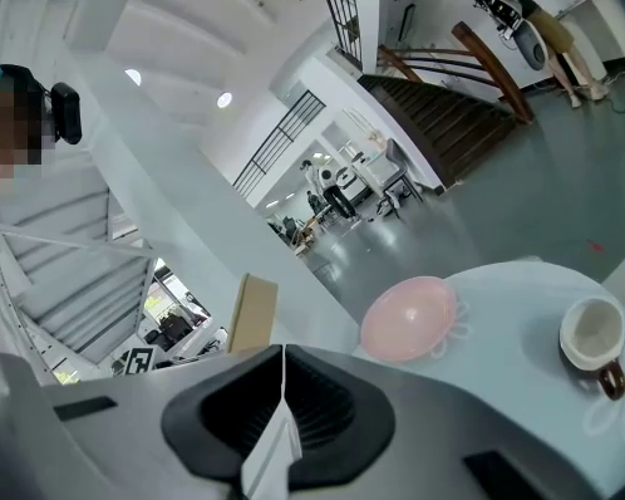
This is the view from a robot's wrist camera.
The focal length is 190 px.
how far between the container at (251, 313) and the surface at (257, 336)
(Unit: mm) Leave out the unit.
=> 25
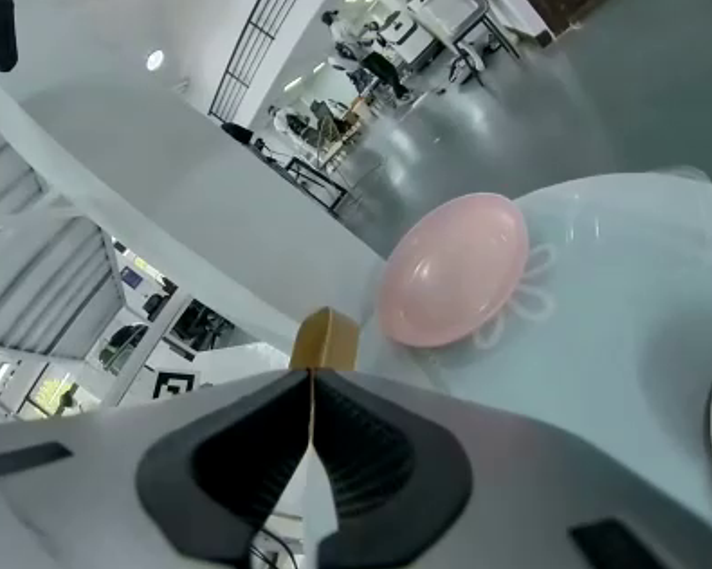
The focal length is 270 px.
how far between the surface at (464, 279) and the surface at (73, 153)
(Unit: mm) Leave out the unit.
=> 629
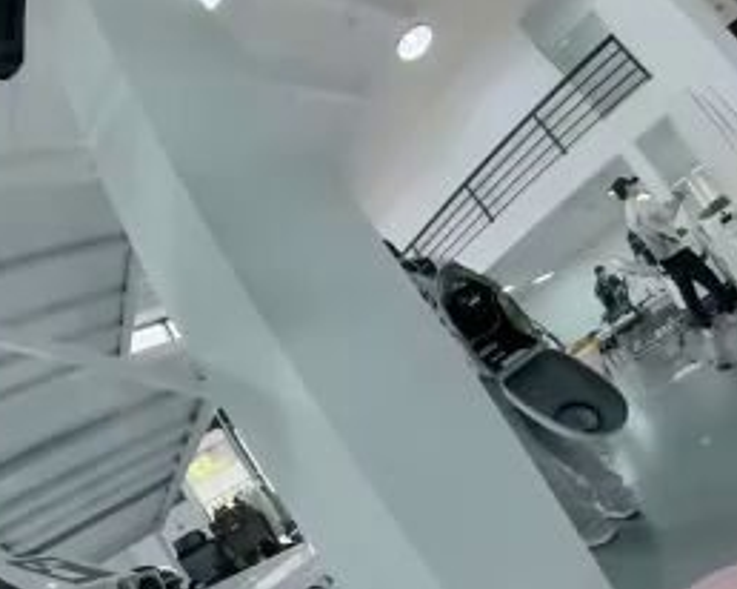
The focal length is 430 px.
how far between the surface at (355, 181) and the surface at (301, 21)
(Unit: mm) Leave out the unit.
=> 2431
